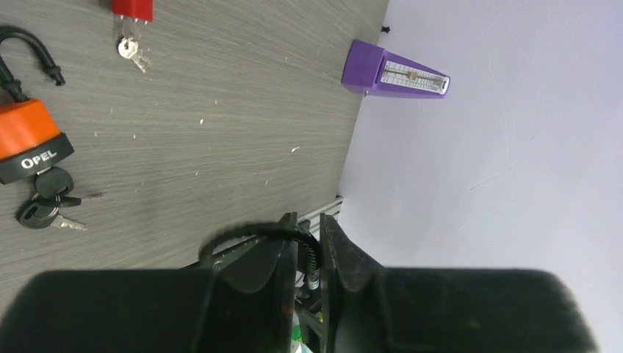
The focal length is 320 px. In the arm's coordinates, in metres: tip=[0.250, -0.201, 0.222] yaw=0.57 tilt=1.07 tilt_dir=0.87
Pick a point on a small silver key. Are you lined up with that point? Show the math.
Small silver key: at (131, 53)
Going straight down, the gripper lands at: (60, 122)
Error right in the image ≈ 0.068 m
Error up in the image ≈ 0.035 m
Image right, in the arm's axes = (cos(yaw), sin(yaw)) = (cos(0.57), sin(0.57)) = (0.842, 0.540)
Image up, in the arm's axes = (-sin(yaw), cos(yaw)) = (-0.540, 0.842)
Move = error right * image right + error up * image up = 0.068 * (0.842, 0.540) + 0.035 * (-0.540, 0.842) = (0.038, 0.066) m
Target = tip + move = (0.250, -0.201) + (0.038, 0.066) = (0.288, -0.135) m
Length of the move = sqrt(0.038^2 + 0.066^2) = 0.076 m
Lined up (within 0.02 m)? 0.076 >= 0.02, so no
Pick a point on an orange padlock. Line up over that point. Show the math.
Orange padlock: at (35, 146)
Going straight down, the gripper lands at: (60, 122)
Error right in the image ≈ -0.029 m
Error up in the image ≈ -0.002 m
Image right, in the arm's axes = (cos(yaw), sin(yaw)) = (cos(0.57), sin(0.57)) = (0.842, 0.540)
Image up, in the arm's axes = (-sin(yaw), cos(yaw)) = (-0.540, 0.842)
Move = error right * image right + error up * image up = -0.029 * (0.842, 0.540) + (-0.002) * (-0.540, 0.842) = (-0.023, -0.017) m
Target = tip + move = (0.250, -0.201) + (-0.023, -0.017) = (0.227, -0.218) m
Length of the move = sqrt((-0.023)^2 + (-0.017)^2) = 0.029 m
Lined up to begin with (within 0.02 m)? 0.029 >= 0.02, so no
